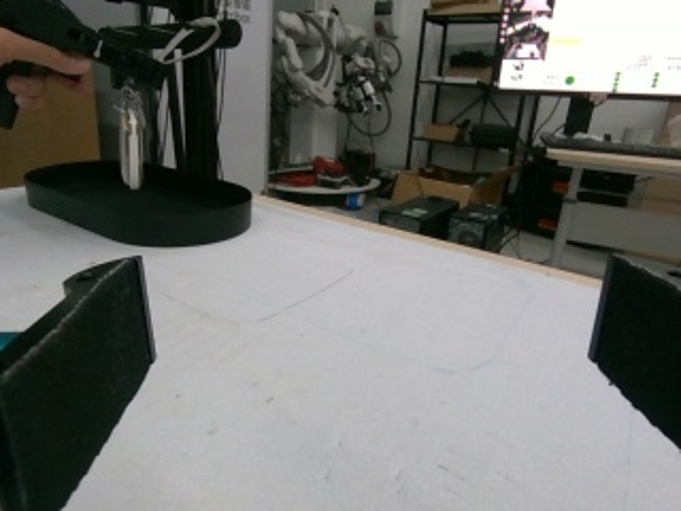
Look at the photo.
Relative to the camera, is the spot at pixel (x=518, y=33) farther off than the spot at pixel (x=588, y=199)? True or false? Answer: False.
Can you tell how far the spot at pixel (x=243, y=252) is from the camera in metres? Reply in plain English. Answer: 0.41 m or so.
How far off is the spot at pixel (x=379, y=56) from whoever took this picture in metres? Reply in plain English. Answer: Roughly 3.32 m.
How much farther away does the spot at pixel (x=303, y=71) sit than the spot at pixel (x=324, y=252) in metres? Reply in plain English. Answer: It's 2.51 m farther away.
